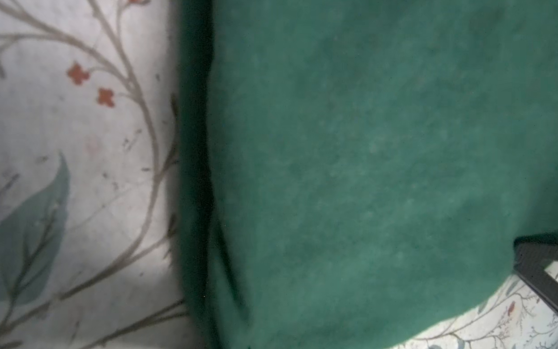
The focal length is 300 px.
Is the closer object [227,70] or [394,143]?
[227,70]

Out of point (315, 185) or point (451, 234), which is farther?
point (451, 234)

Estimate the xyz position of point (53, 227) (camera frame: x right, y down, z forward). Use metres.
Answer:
(-0.050, 0.011, 0.058)

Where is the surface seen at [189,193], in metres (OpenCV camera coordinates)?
(-0.024, 0.005, 0.076)

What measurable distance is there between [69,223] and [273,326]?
70 mm

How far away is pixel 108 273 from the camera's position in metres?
0.067

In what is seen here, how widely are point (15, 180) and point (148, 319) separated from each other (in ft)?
0.153

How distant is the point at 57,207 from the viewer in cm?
5.8

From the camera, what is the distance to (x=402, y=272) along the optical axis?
12.7 cm

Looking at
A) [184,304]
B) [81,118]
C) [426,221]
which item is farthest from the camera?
[426,221]

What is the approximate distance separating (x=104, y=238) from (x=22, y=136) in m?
0.027

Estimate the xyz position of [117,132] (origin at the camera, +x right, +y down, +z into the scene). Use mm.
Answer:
(-37, -9, 64)

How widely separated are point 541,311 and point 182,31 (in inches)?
15.43

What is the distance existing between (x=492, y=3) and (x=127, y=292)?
129mm

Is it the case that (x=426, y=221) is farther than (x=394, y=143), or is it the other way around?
(x=426, y=221)

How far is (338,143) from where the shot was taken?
8.5cm

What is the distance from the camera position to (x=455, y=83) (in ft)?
0.339

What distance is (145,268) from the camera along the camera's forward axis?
73mm

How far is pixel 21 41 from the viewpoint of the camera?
0.165ft

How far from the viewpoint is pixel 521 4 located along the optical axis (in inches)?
4.43

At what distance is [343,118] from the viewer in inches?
3.31

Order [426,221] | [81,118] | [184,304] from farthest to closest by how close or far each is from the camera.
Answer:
1. [426,221]
2. [184,304]
3. [81,118]

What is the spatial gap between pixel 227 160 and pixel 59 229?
0.137 ft
